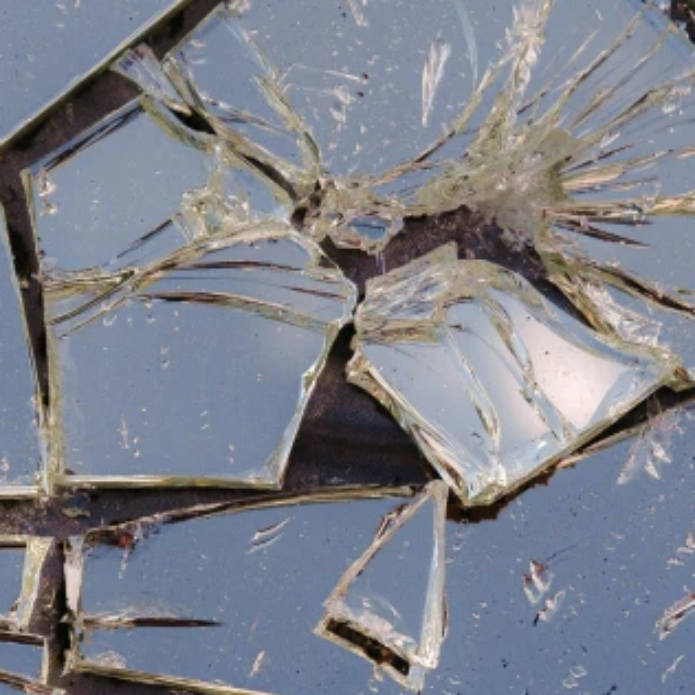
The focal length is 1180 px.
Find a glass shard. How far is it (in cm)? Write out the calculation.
Location: (179, 306)
Edge pixels: (126, 113), (223, 478)
Apparent span = √((223 - 126)² + (478 - 113)²) = 378 px
Physical span ≈ 4.8 cm
Distance = focal length × physical span / apparent span = 1180 × 4.8 / 378 = 15.0 cm
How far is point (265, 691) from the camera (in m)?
0.149
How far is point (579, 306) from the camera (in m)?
0.151
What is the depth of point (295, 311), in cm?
14.9
